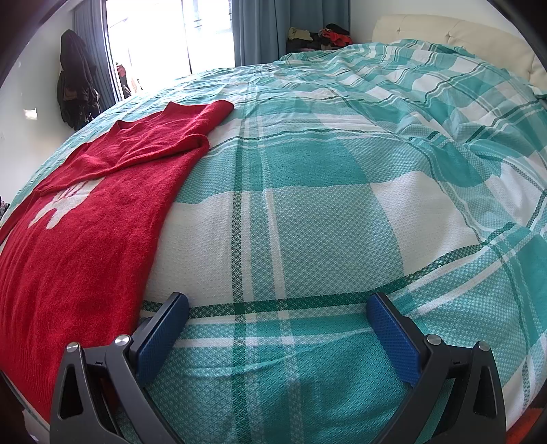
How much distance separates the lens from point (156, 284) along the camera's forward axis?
0.10m

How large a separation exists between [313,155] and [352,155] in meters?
0.03

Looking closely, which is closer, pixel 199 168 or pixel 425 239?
pixel 425 239

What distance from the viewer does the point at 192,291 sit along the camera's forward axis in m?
0.09

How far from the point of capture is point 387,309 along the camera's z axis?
73 millimetres

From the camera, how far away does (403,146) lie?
171 mm

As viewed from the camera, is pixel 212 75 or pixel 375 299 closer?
pixel 375 299

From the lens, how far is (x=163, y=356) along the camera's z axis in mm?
64

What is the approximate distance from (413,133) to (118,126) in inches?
20.96

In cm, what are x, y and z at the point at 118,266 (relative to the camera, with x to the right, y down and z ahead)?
(-9.1, 1.8, 9.6)

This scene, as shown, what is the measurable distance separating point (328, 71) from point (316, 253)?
0.83 m

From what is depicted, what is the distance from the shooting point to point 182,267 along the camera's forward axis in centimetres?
10.2

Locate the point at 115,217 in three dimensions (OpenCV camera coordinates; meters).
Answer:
(-0.119, -0.013, 0.122)

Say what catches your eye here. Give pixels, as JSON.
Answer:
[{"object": "headboard", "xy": [444, 30]}, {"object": "white motif", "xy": [61, 202]}]

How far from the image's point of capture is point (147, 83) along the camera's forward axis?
2013 millimetres

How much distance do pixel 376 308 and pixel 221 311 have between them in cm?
6.8

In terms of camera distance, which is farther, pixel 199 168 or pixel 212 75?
pixel 212 75

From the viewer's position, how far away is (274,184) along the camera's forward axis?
137mm
